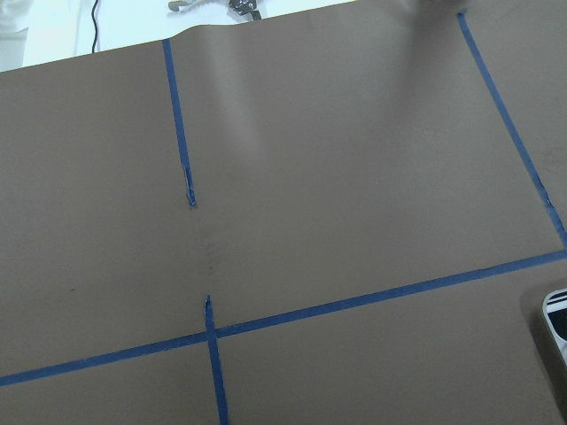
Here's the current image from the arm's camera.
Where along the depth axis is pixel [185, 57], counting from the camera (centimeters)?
56.0 cm
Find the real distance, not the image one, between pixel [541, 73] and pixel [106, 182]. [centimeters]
56.6 cm
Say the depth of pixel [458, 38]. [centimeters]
55.1 cm
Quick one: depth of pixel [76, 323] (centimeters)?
44.7 cm
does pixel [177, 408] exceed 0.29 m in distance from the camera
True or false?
true
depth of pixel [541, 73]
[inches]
20.8 in
